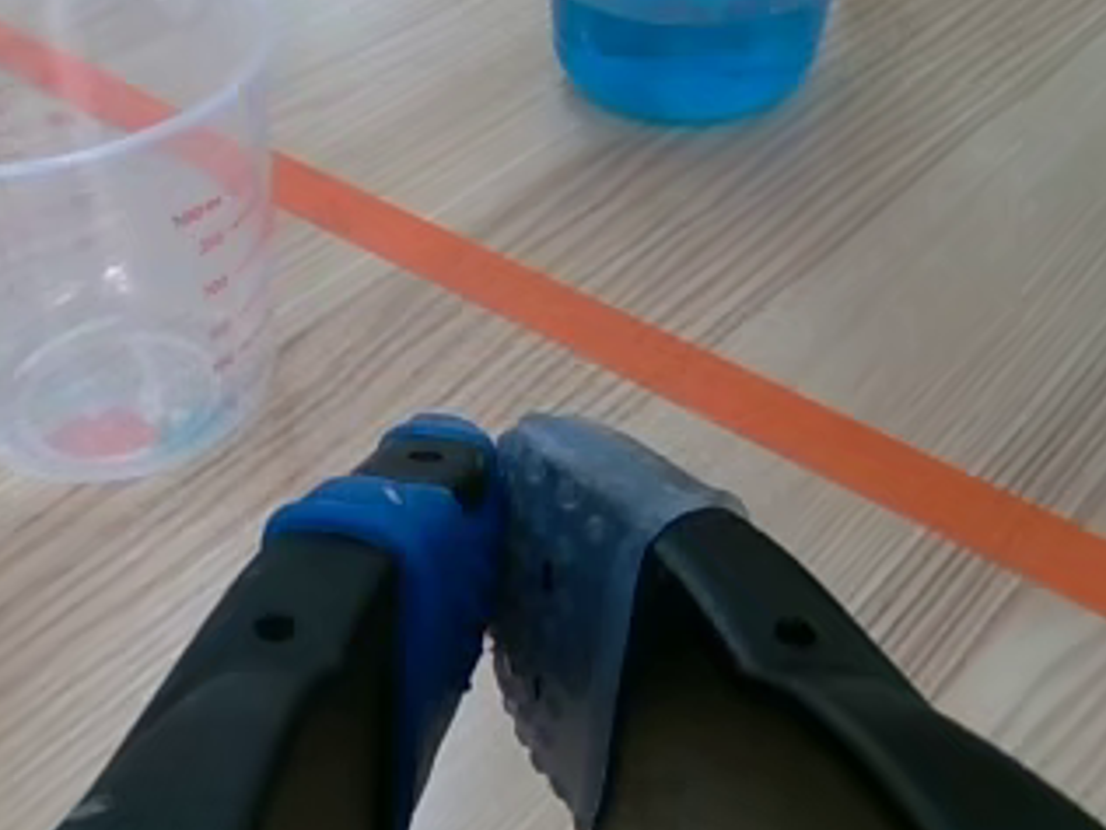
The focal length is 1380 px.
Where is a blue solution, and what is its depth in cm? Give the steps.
Pixel: (687, 19)
Opposite edges: (554, 19), (824, 19)
Span in the image = 824 − 554 = 270 px
Real span ≈ 7.4 cm
Distance = focal length × real span / span in the image = 1380 × 7.4 / 270 = 37.8 cm
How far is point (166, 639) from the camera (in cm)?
26.7
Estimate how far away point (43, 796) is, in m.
0.241
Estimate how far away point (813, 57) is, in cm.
42.0
